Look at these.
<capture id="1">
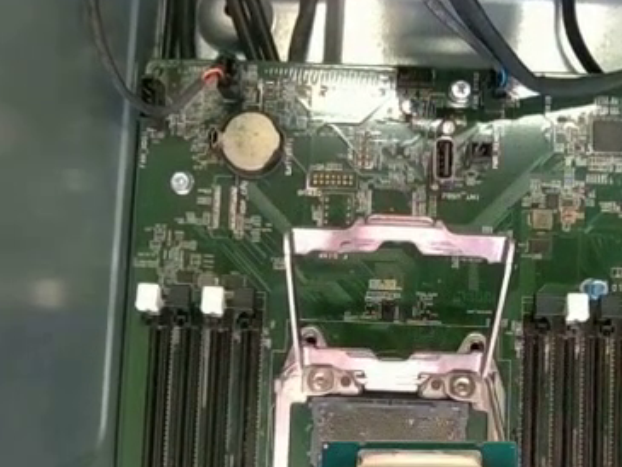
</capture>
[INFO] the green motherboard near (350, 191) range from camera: 23.2cm.
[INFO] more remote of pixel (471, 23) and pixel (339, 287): Pixel (339, 287).
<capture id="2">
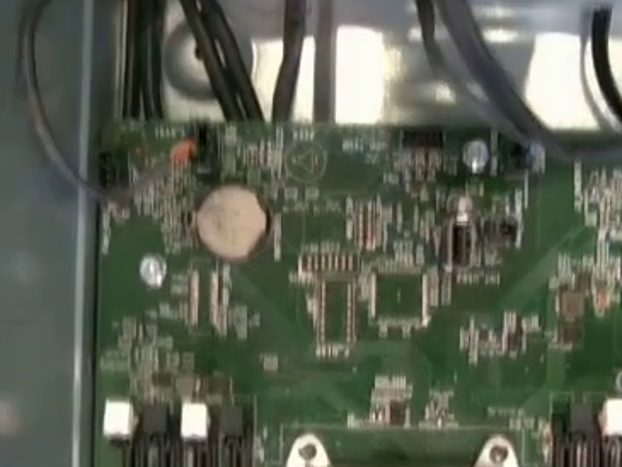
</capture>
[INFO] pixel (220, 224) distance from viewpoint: 19.6cm.
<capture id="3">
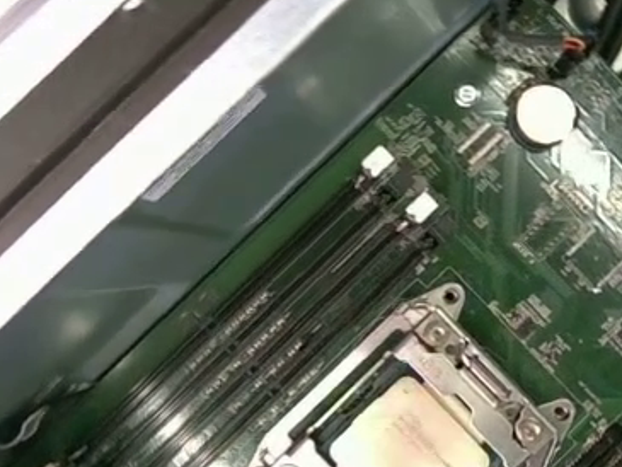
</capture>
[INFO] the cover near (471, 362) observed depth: 22.1cm.
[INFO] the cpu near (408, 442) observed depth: 22.0cm.
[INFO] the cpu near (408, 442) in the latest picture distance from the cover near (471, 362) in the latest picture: 3.4cm.
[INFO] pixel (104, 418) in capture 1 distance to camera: 22.3cm.
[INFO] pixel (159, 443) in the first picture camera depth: 22.2cm.
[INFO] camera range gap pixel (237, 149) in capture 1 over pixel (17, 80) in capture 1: 6.2cm.
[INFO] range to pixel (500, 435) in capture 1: 20.9cm.
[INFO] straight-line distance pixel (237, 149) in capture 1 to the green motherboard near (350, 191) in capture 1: 4.0cm.
